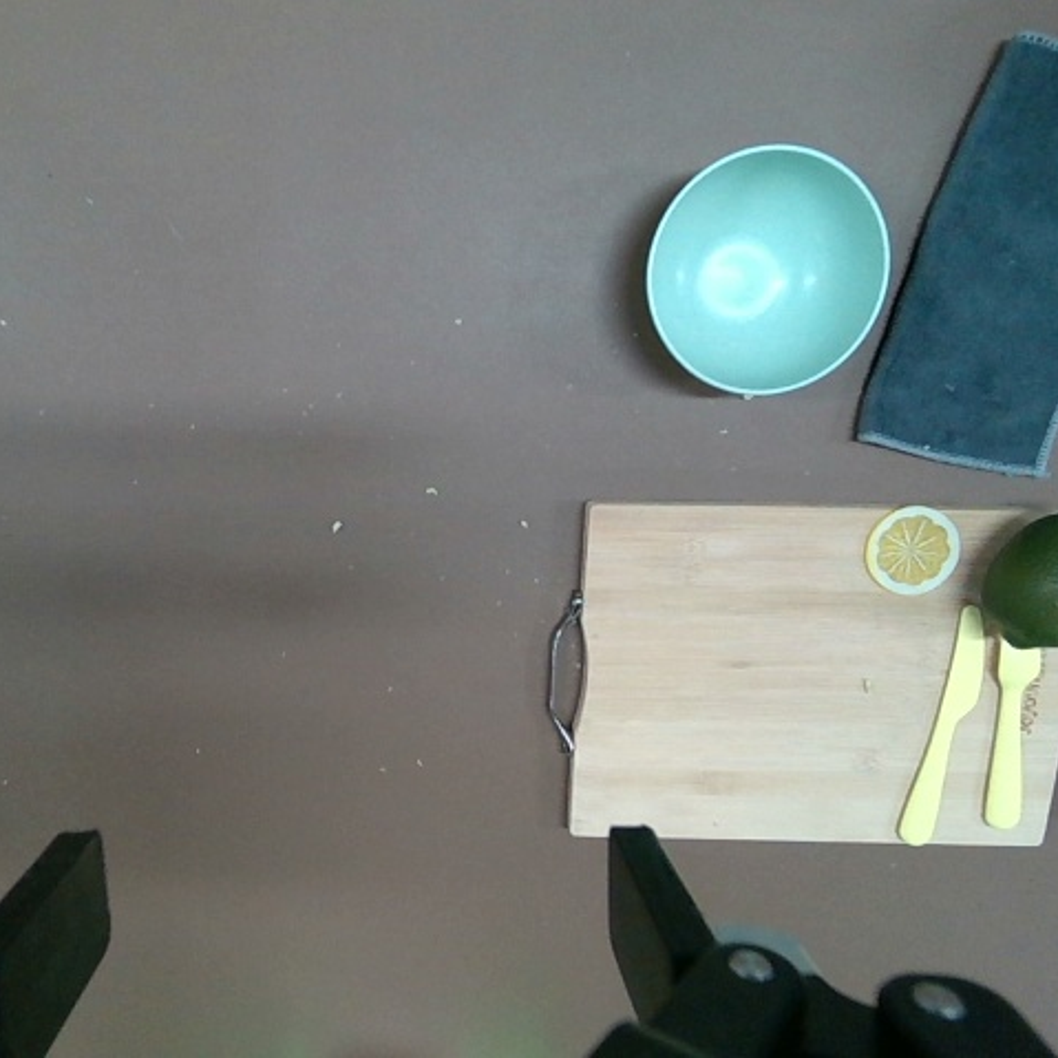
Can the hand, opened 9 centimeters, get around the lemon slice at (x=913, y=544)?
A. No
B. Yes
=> B. Yes
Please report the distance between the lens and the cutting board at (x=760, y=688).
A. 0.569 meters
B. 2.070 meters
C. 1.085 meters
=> A. 0.569 meters
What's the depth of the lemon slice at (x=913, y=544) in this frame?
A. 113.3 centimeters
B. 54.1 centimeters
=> B. 54.1 centimeters
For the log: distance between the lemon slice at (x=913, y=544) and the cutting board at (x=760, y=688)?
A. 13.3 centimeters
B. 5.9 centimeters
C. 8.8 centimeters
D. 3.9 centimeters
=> A. 13.3 centimeters
